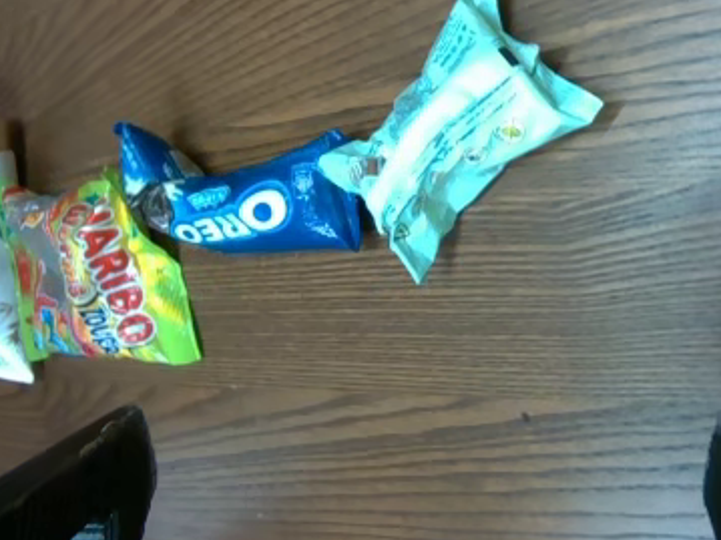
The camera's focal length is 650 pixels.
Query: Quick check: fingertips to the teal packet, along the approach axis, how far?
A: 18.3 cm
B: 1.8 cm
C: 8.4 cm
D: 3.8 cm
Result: A
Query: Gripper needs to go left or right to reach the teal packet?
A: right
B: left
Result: A
